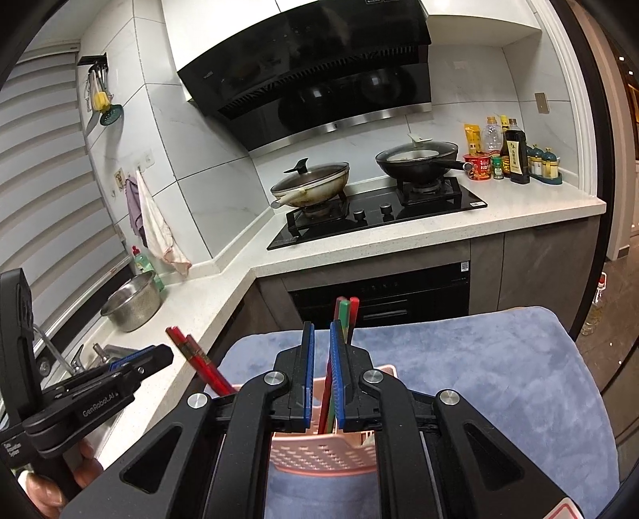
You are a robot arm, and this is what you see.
The white counter located at 419,235 — depth? A rough figure will do. Reply in plain English.
Answer:
The distance from the camera to the white counter located at 419,235 is 62 cm.
Estimate the real-world distance between the white counter located at 419,235 and pixel 185,432. A rough figure will do. Reply in plain English.
Answer:
The white counter located at 419,235 and pixel 185,432 sit about 66 cm from each other.
the depth at pixel 161,161? A rough figure will do. Reply in plain English.
Answer:
The camera sees pixel 161,161 at a depth of 63 cm.
Depth reading at pixel 329,272? A rough figure will do. Reply in plain English.
Answer:
In camera coordinates, pixel 329,272 has a depth of 74 cm.
Distance of pixel 258,283 from the lens? A rough figure will do. Reply in plain English.
Answer:
Seen from the camera, pixel 258,283 lies at a depth of 80 cm.
